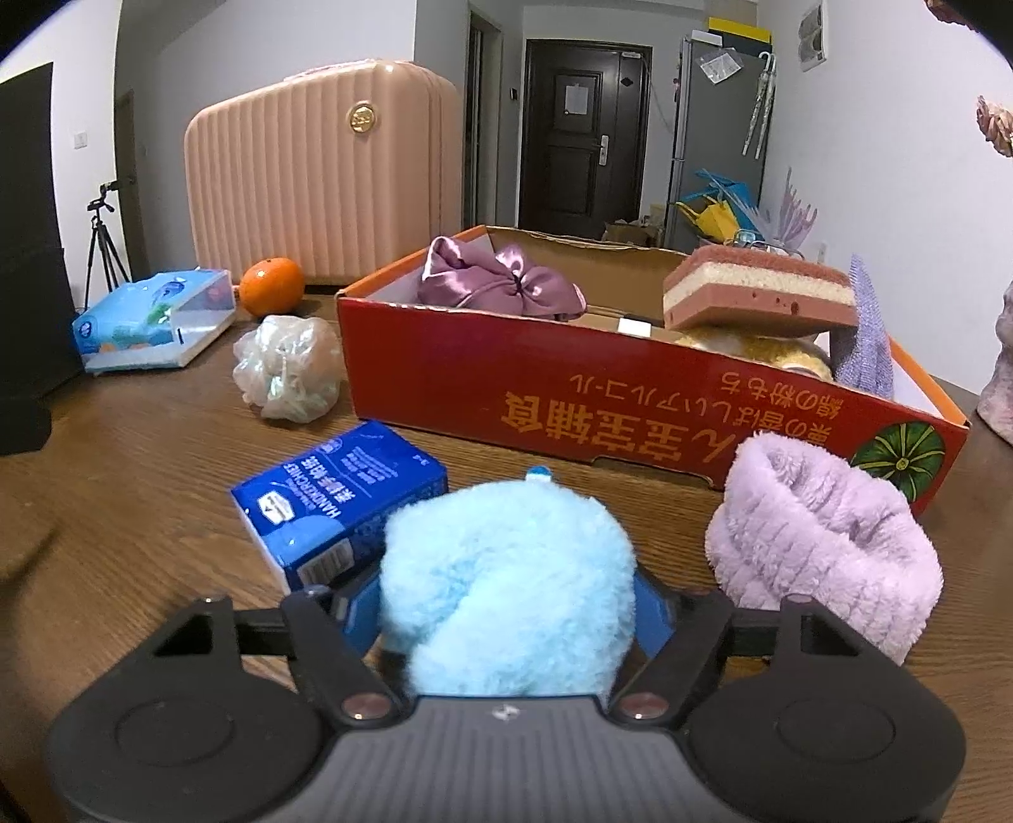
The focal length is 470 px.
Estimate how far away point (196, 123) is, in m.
0.332
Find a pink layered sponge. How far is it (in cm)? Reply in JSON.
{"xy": [751, 290], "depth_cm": 19.9}
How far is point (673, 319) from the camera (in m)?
0.253
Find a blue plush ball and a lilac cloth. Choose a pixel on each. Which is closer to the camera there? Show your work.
Blue plush ball: pixel (508, 584), depth ≈ 11.3 cm
Lilac cloth: pixel (462, 275), depth ≈ 24.9 cm
Compare the depths: 11.3 < 24.9
Answer: blue plush ball
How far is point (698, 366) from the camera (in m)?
0.178
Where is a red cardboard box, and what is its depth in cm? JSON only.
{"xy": [585, 390], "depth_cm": 20.0}
